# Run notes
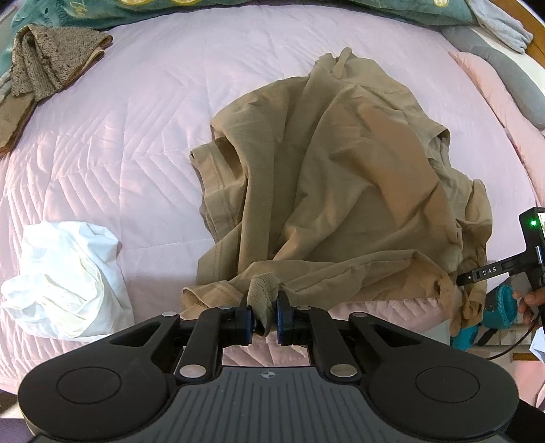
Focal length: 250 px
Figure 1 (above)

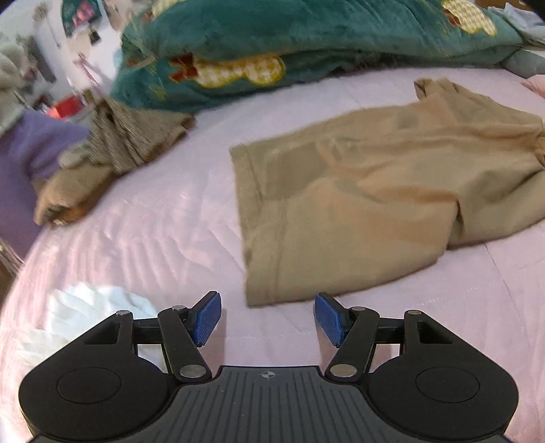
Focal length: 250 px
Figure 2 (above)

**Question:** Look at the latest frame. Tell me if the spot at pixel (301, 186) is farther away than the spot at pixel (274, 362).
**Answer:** Yes

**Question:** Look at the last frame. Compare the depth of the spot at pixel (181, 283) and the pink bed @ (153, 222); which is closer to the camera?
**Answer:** The spot at pixel (181, 283)

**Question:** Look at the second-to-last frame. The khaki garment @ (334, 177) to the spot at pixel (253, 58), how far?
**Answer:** ~28.8 cm

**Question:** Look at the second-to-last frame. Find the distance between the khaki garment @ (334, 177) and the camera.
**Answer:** ~30.6 cm

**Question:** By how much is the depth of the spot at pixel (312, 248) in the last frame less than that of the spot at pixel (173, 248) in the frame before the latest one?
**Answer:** 6.6 cm

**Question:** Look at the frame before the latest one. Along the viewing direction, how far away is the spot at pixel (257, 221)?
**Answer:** ~26.9 cm

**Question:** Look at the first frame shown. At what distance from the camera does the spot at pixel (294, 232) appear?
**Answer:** ~28.0 cm

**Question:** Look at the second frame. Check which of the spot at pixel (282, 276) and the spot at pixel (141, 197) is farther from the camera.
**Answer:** The spot at pixel (141, 197)

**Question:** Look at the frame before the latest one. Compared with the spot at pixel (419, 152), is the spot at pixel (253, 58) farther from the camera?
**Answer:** Yes

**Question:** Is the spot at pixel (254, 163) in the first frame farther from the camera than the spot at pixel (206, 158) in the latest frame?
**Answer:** No

